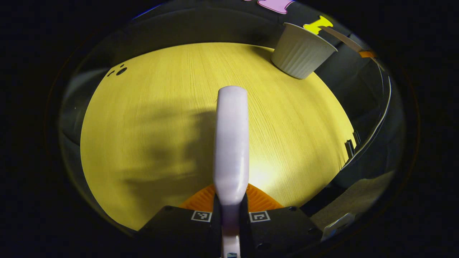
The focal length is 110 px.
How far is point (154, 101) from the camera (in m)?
0.190
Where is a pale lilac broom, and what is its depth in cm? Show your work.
Pixel: (231, 143)
Endpoints: (213, 172), (249, 172)
Size in pixels = 249 - 213 = 36 px
Physical size ~ 3.3 cm
Depth = focal length * physical size / size in pixels = 110 * 3.3 / 36 = 10.1 cm
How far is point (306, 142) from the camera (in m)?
0.217
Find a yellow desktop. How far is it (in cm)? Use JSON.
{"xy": [150, 107], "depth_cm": 18.5}
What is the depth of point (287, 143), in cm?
20.9
